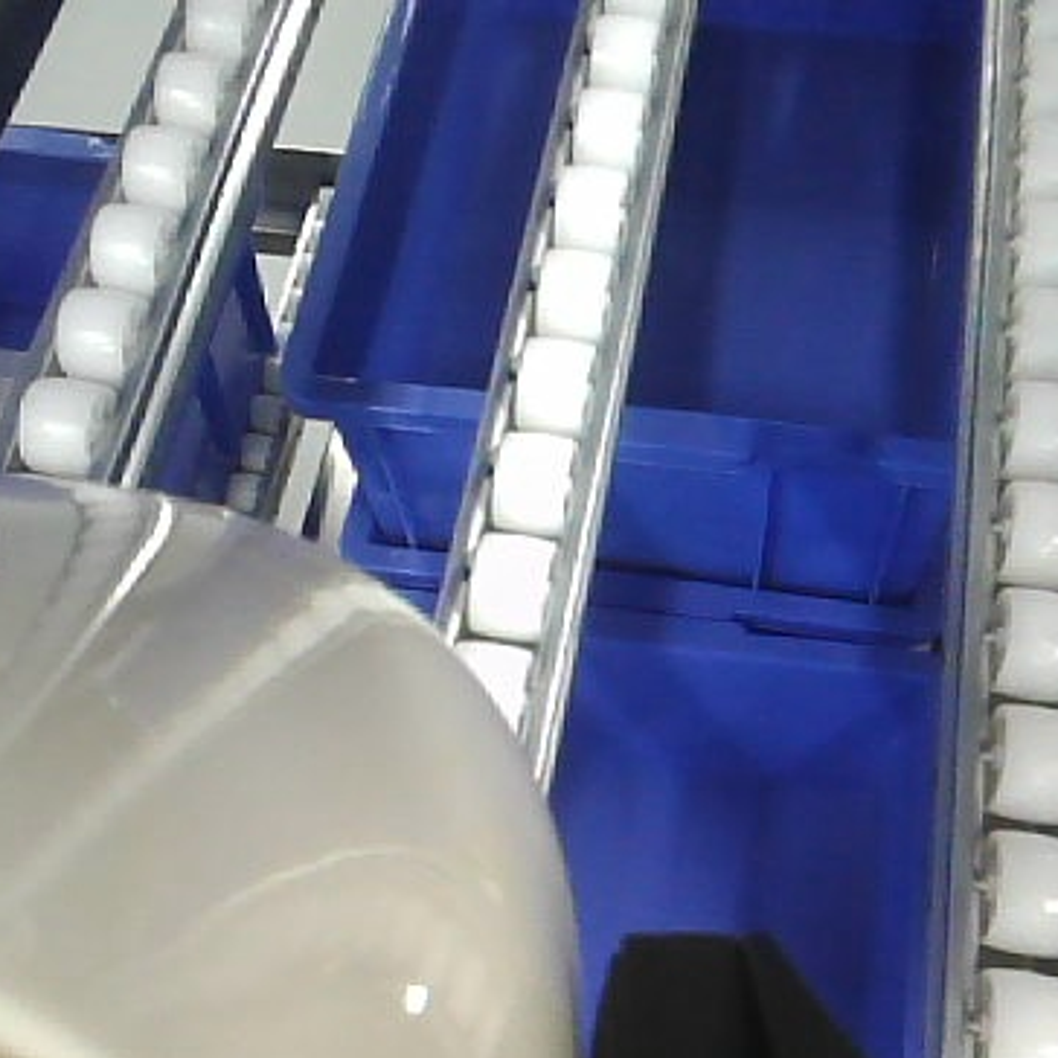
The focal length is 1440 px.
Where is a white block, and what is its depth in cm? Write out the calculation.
Pixel: (1042, 754)
Endpoints: (1035, 822), (1044, 707)
Size in pixels = √((1044 - 1035)² + (822 - 707)²) = 115 px
Actual size ≈ 3.1 cm
Distance from the camera = focal length · actual size / size in pixels = 1440 · 3.1 / 115 = 38.8 cm
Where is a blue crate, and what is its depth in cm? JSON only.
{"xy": [794, 385], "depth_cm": 82.3}
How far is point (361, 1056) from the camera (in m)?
0.08
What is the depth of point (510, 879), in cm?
10.2
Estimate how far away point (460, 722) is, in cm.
11.5
